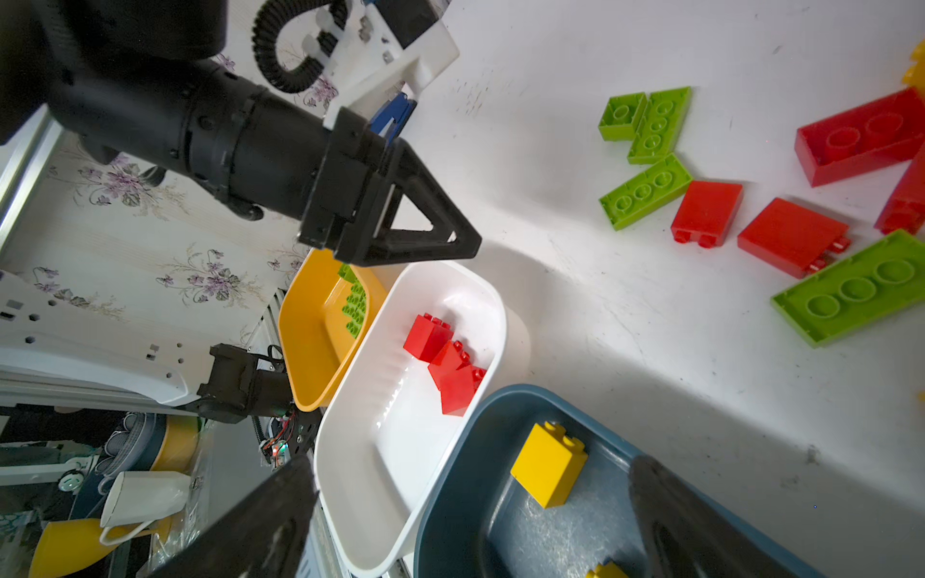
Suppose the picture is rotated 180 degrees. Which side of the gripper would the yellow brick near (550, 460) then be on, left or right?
Left.

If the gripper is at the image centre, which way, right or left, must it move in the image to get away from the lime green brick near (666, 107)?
Left.

